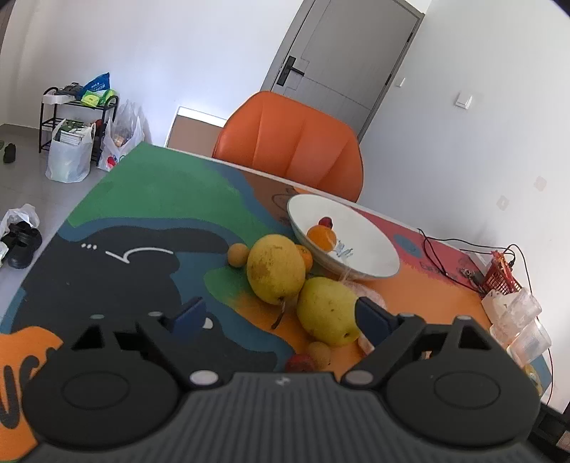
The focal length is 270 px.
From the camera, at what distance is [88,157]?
1.335m

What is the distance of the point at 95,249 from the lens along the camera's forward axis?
225 millimetres

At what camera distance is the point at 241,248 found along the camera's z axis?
0.295 m

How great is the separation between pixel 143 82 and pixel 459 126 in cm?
200.8

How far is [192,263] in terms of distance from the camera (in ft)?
0.908

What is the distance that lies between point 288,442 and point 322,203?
1.475ft

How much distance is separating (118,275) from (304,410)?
0.234 meters

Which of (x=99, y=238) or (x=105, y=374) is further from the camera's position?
(x=99, y=238)

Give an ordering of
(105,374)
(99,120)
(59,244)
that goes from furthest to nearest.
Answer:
1. (99,120)
2. (59,244)
3. (105,374)

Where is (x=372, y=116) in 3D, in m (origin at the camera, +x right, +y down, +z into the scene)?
(0.728, -0.957, 1.866)

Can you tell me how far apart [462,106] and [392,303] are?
4.250 ft

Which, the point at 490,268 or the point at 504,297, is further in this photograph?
the point at 490,268

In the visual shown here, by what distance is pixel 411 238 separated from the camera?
644 millimetres

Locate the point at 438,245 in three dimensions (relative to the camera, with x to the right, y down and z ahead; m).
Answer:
(0.483, 0.026, 0.715)

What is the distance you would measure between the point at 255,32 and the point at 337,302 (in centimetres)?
185.8

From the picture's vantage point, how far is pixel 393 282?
420mm

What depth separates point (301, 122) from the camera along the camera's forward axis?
2.605 ft

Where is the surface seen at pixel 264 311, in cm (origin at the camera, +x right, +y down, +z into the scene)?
(-1.7, 7.6, 26.3)

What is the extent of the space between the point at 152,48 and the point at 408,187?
6.261 feet

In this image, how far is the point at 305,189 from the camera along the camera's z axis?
23.25 inches

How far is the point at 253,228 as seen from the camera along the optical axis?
0.378 m

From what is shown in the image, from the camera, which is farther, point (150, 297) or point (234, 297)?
point (234, 297)

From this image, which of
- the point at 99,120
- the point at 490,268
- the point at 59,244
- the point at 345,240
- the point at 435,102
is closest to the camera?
the point at 59,244
